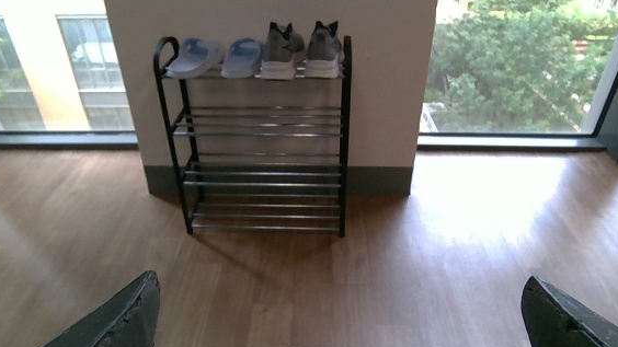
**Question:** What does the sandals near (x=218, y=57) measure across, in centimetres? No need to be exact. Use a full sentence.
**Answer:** Measured across, the sandals near (x=218, y=57) comes to 12 centimetres.

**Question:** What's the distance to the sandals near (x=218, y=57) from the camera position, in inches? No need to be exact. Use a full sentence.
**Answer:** The sandals near (x=218, y=57) has a depth from the camera of 48 inches.

